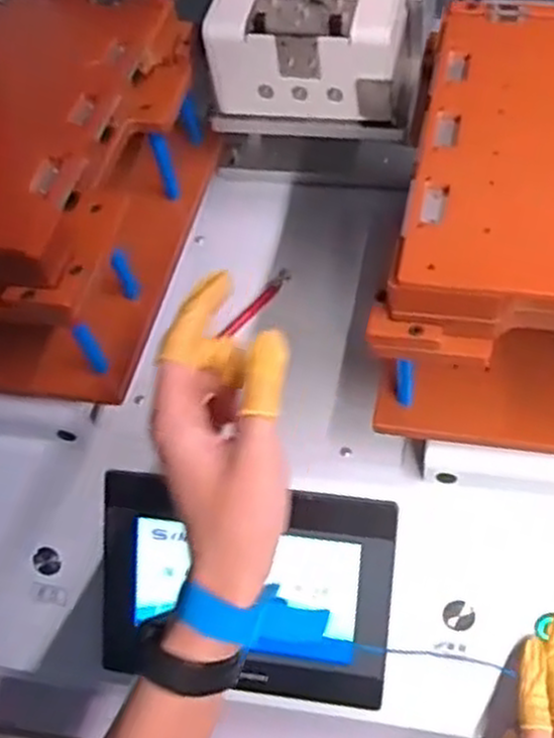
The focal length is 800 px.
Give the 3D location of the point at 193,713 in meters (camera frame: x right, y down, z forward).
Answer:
(-0.040, 0.172, 0.399)

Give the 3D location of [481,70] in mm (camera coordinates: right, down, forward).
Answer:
(126, -181, 479)

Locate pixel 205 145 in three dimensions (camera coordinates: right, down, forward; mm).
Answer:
(-54, -176, 647)

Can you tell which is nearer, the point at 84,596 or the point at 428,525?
the point at 428,525

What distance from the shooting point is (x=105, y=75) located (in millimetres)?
528

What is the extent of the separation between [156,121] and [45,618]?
0.36m

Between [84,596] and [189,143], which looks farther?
[189,143]

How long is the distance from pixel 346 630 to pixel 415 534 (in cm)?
8.1

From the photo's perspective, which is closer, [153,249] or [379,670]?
[379,670]

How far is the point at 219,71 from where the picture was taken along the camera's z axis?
1.822ft

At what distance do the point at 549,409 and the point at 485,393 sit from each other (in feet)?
0.13

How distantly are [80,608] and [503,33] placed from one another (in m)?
0.48

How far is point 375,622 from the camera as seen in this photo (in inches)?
20.51

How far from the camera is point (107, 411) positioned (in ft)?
1.86

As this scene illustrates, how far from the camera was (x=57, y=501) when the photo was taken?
1.884 ft

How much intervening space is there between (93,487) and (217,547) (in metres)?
0.19

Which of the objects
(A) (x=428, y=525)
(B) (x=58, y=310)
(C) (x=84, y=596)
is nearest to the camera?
(B) (x=58, y=310)

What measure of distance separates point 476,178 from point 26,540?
39.9cm

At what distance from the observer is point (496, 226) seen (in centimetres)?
40.2

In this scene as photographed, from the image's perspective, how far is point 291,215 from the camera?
25.87 inches

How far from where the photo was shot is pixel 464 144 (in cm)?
44.1

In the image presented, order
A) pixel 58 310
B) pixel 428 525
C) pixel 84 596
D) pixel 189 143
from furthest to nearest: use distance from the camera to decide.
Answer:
1. pixel 189 143
2. pixel 84 596
3. pixel 428 525
4. pixel 58 310

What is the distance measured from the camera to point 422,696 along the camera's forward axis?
522mm
